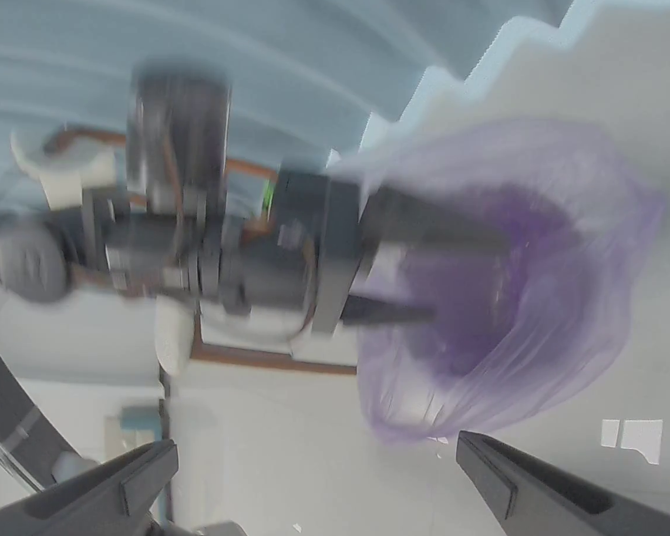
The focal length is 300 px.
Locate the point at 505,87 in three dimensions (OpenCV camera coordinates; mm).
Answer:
(328, -353, 502)

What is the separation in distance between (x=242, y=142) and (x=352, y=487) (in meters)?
0.98

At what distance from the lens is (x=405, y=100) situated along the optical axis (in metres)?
0.67

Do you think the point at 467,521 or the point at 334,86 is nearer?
the point at 467,521

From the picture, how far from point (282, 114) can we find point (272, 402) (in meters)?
1.01

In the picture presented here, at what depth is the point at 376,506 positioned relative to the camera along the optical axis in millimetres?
597

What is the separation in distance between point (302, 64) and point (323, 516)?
45.57 inches

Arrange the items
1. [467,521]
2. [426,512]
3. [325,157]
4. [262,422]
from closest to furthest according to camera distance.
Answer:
[467,521] → [426,512] → [325,157] → [262,422]

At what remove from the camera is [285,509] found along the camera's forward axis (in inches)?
35.72

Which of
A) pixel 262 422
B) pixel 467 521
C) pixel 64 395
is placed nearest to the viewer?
pixel 467 521

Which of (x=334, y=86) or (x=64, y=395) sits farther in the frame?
(x=64, y=395)

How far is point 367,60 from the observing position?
0.57m

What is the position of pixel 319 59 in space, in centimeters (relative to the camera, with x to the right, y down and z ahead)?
(-2.8, -41.1, 53.7)

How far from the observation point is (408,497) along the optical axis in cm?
53.5

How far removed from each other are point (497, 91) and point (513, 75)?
4.5 centimetres

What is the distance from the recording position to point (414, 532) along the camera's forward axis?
19.61 inches

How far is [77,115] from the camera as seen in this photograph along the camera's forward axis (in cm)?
58.5

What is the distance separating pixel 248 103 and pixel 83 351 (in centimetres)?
388.5

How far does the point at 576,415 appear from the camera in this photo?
33.7 centimetres

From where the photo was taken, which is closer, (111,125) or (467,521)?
(467,521)

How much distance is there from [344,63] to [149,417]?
13.634ft

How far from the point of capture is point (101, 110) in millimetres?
605

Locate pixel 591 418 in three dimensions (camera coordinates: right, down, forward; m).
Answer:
(0.364, 0.200, 0.319)
